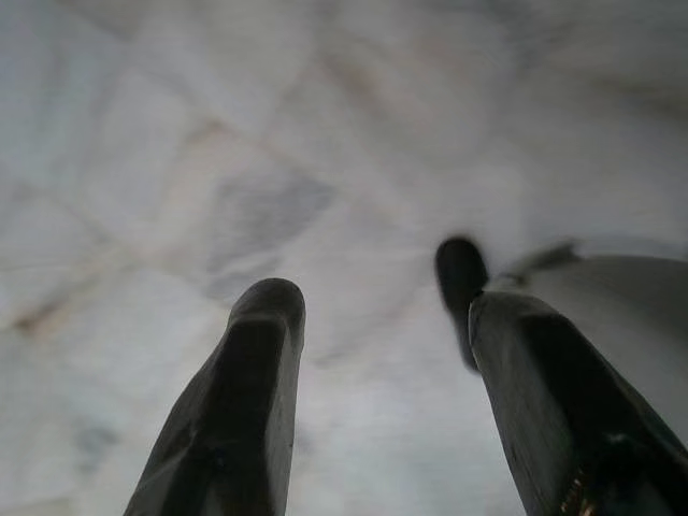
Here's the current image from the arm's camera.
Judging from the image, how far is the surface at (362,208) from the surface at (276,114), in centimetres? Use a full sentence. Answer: Measured in 3D, the distance from the surface at (362,208) to the surface at (276,114) is 20.5 centimetres.
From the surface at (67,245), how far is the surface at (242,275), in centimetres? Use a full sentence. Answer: The vector from the surface at (67,245) to the surface at (242,275) has a length of 36.1 centimetres.
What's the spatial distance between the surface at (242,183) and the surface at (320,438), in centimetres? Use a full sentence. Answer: The direct distance between the surface at (242,183) and the surface at (320,438) works out to 42.4 centimetres.
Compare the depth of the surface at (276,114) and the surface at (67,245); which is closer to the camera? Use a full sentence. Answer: Of the surface at (276,114) and the surface at (67,245), the camera is closer to the surface at (276,114).
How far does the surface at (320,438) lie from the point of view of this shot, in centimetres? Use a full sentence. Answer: By my estimate, the surface at (320,438) is 69.4 centimetres from the camera.
